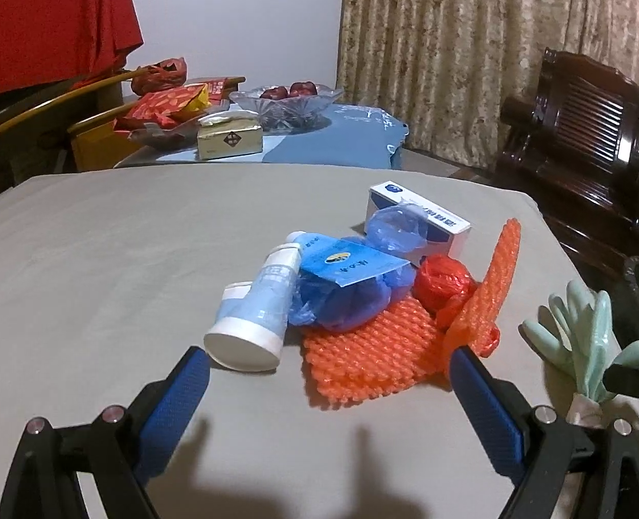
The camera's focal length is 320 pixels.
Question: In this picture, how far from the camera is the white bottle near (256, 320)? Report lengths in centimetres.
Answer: 18.1cm

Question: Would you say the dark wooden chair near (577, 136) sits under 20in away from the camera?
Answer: no

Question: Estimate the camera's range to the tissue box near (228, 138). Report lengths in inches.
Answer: 20.0in

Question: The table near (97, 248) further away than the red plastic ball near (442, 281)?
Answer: yes

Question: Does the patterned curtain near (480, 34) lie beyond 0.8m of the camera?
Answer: yes

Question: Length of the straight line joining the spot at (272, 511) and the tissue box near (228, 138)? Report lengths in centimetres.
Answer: 53.2cm

